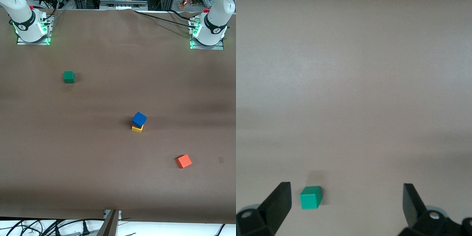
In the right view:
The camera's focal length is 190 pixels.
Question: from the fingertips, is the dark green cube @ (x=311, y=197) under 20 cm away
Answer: nope

